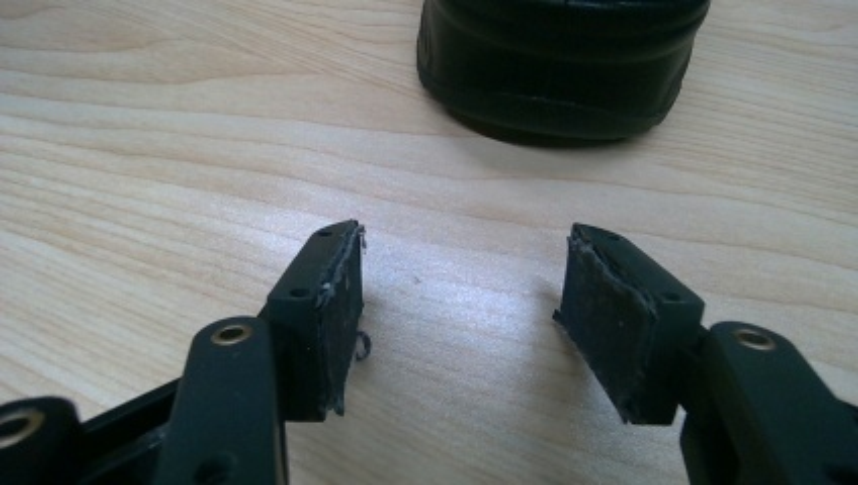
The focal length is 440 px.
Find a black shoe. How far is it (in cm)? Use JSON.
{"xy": [555, 67], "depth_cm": 11.5}
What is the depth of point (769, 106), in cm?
14.8
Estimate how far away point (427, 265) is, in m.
0.12
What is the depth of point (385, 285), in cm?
11.3
